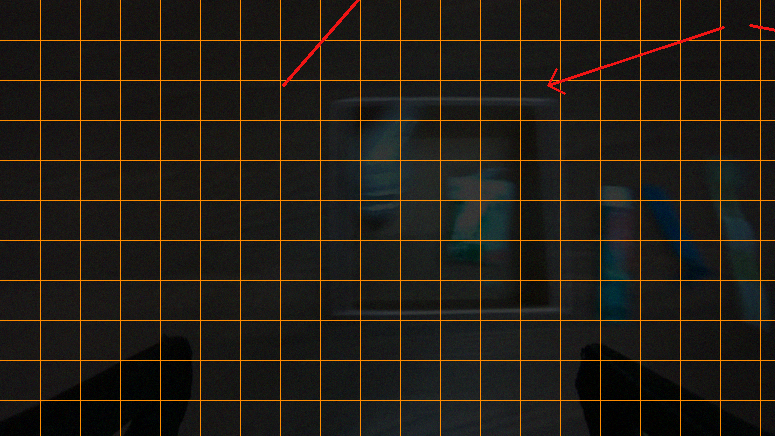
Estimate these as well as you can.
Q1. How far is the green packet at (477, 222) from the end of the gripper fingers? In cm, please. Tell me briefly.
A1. 33 centimetres.

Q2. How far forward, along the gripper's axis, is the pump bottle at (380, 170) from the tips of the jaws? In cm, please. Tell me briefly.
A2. 22 centimetres.

